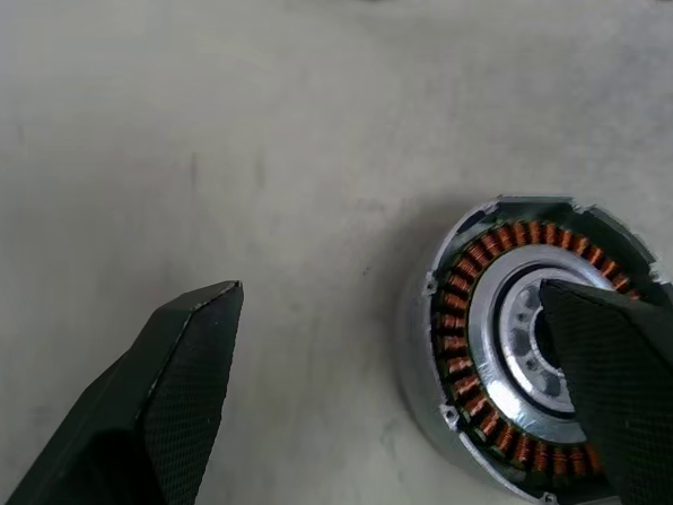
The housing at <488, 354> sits 13 centimetres from the camera.
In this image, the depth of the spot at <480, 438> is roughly 12 centimetres.
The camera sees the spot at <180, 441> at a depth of 7 centimetres.
